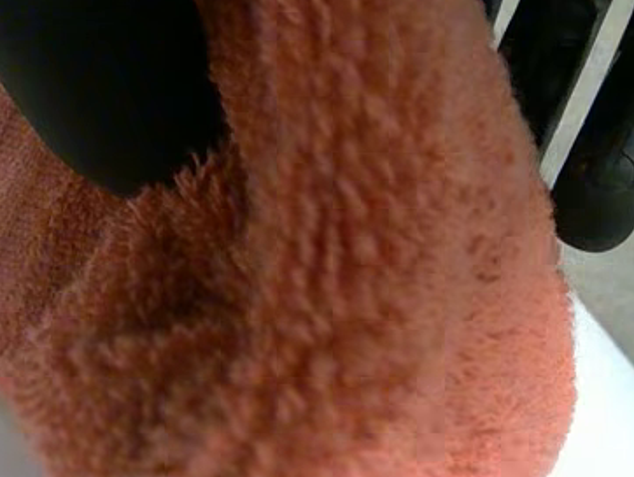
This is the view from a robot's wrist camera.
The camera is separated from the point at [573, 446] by 32 cm.
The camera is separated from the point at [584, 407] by 38 cm.
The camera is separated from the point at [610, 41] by 65 cm.
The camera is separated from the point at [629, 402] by 46 cm.
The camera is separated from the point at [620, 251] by 60 cm.
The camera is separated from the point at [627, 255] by 59 cm.
